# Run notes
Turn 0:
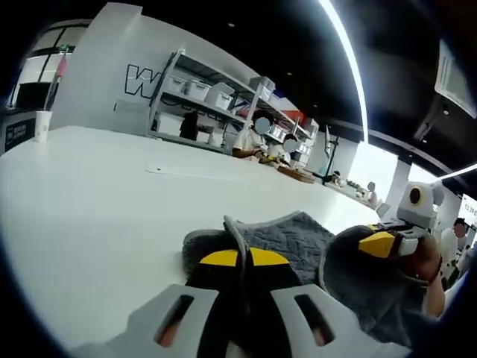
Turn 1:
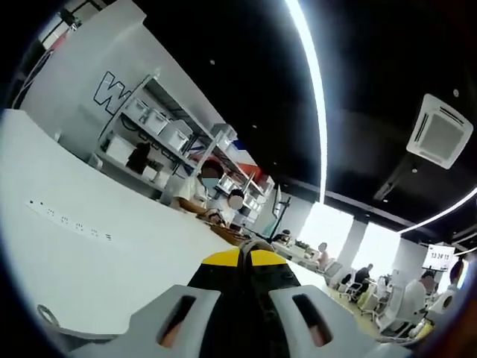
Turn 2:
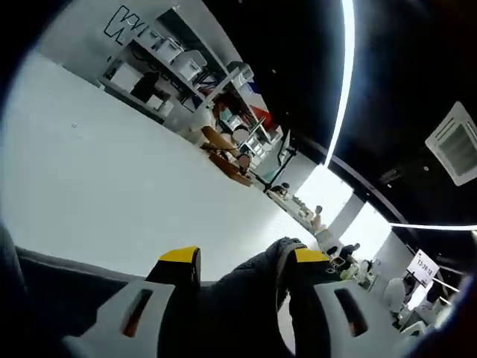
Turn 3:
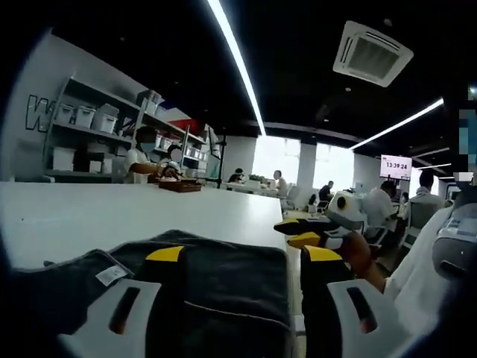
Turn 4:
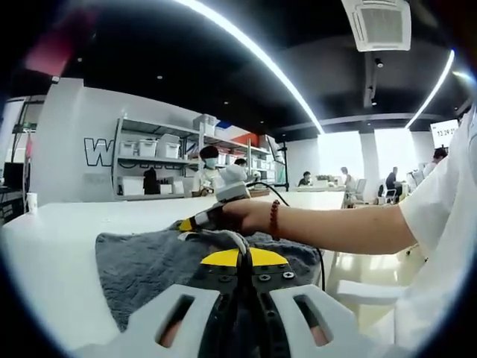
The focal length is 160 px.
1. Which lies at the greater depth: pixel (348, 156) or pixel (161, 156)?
pixel (348, 156)
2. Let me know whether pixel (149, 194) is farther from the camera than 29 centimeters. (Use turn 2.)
no
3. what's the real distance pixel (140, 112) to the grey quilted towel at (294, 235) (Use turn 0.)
213.5 centimeters
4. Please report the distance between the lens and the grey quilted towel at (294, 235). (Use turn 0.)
19.6 centimeters
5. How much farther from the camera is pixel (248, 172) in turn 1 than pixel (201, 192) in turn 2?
422.5 centimeters
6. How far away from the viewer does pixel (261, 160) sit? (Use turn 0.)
152.1 centimeters
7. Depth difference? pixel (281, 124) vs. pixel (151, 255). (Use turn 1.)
255.1 centimeters
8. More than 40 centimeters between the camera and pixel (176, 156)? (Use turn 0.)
yes
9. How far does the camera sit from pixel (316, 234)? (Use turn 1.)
480.8 centimeters
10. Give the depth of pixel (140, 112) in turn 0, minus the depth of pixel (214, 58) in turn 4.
-34.7 centimeters
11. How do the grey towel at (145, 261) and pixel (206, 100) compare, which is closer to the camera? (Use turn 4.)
the grey towel at (145, 261)
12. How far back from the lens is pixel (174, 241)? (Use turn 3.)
35.3 centimeters
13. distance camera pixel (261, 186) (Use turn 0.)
53.3 centimeters
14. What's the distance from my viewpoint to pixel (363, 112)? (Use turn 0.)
243.2 centimeters
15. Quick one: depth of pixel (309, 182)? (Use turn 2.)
512.5 centimeters
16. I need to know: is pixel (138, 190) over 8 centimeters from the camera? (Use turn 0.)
yes
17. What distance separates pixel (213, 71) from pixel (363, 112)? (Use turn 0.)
311.1 centimeters
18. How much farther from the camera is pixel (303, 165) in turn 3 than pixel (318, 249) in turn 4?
548.0 centimeters
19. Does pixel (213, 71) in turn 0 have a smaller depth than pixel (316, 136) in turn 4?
yes
